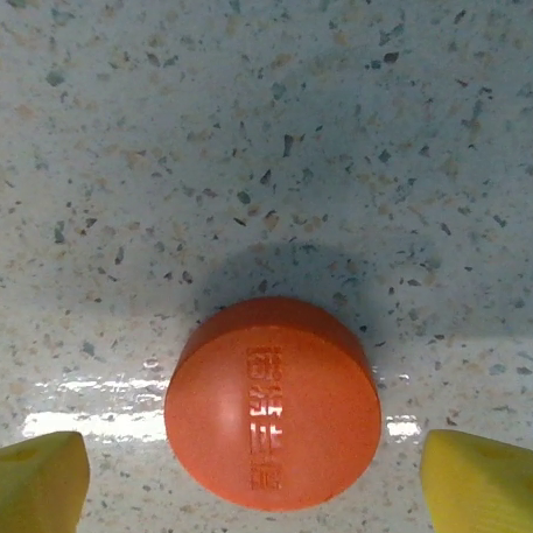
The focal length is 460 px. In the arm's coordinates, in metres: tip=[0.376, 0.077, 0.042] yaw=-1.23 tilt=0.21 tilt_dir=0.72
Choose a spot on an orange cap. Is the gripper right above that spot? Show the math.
Orange cap: at (273, 404)
Spot straight below the gripper: (257, 421)
Offset right in the image ~ 0.004 m
Offset up in the image ~ 0.005 m
Image right, in the arm's axes = (cos(yaw), sin(yaw)) = (cos(-1.23), sin(-1.23)) = (0.334, -0.942)
Image up, in the arm's axes = (-sin(yaw), cos(yaw)) = (0.942, 0.334)
Move = offset right * image right + offset up * image up = 0.004 * (0.334, -0.942) + 0.005 * (0.942, 0.334) = (0.006, -0.002) m
Goal = tip + move = (0.376, 0.077) + (0.006, -0.002) = (0.382, 0.075) m
Distance to move = sqrt(0.006**2 + (-0.002)**2) = 0.006 m
Lined up (within 0.02 m)? 0.006 < 0.02, so yes
